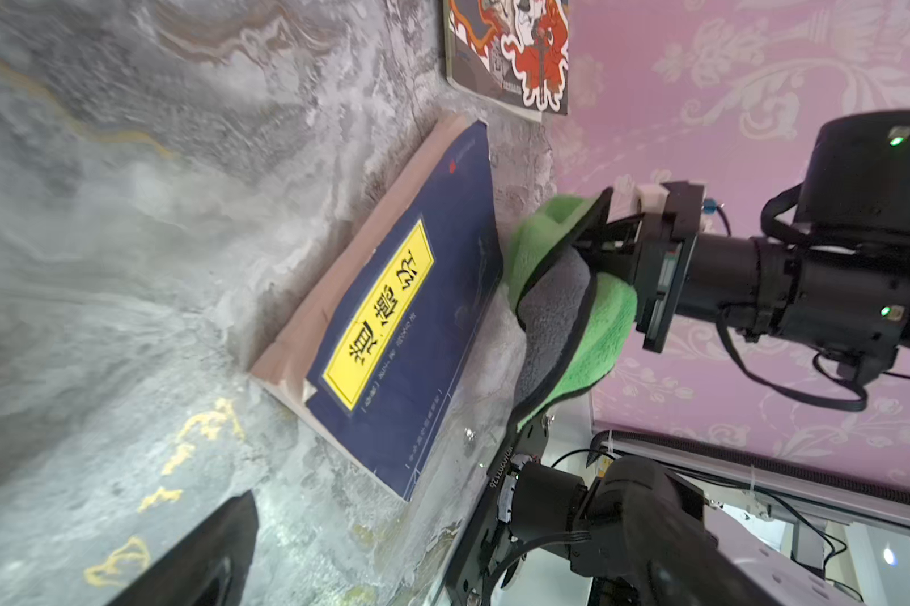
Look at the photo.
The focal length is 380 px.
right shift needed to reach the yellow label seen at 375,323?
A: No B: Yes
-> A
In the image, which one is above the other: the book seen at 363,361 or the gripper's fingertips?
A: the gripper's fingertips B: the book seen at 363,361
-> B
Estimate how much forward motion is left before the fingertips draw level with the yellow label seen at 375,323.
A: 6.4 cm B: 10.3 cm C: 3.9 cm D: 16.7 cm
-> B
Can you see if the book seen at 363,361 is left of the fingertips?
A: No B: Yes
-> B
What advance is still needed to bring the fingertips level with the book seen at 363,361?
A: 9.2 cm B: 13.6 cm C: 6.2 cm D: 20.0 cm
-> A
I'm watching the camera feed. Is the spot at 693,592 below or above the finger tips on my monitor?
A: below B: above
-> A
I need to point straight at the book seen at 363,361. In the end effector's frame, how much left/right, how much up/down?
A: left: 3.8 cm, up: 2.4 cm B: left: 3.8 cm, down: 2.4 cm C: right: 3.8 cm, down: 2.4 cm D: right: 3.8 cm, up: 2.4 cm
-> B
